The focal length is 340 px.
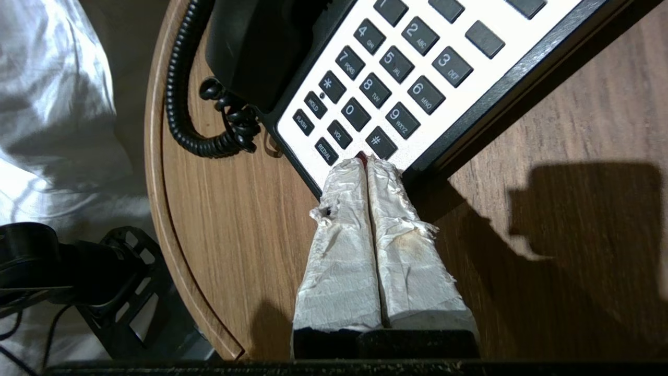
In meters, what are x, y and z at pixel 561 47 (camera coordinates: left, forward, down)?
(-0.088, 0.126, -0.055)

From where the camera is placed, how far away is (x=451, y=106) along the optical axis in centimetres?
14.7

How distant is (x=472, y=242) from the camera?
17.9cm

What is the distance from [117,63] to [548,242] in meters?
0.50

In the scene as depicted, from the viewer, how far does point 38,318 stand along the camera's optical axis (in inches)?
22.38

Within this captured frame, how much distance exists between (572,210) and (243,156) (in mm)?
215

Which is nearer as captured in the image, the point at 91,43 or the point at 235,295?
the point at 235,295

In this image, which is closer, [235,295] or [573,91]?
[573,91]

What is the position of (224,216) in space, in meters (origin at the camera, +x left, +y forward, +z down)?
(0.090, 0.276, 0.021)

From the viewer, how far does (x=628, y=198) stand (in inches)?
5.69

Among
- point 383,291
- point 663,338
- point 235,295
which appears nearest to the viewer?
point 383,291

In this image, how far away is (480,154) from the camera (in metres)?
0.18

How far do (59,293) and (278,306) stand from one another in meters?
0.35

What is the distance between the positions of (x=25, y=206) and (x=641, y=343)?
0.68m

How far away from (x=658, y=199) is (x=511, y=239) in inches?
2.37

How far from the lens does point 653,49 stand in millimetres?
139

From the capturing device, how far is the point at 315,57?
0.18 meters

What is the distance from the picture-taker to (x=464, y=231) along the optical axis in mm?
182

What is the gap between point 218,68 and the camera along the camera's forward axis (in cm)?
18.7

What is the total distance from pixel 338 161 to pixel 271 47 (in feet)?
0.23

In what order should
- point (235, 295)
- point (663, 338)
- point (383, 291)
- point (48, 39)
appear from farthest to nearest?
point (48, 39), point (235, 295), point (663, 338), point (383, 291)

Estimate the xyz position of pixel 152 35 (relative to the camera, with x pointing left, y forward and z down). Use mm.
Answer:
(255, 469, -219)
